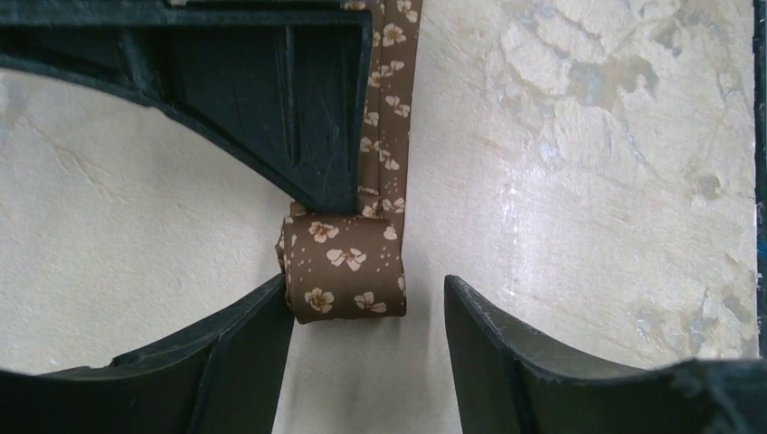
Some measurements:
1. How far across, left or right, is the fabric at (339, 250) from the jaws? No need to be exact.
The side-to-side move that centers the gripper on the fabric at (339, 250) is 1 centimetre left.
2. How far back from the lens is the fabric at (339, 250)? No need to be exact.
The depth at the fabric at (339, 250) is 13 centimetres.
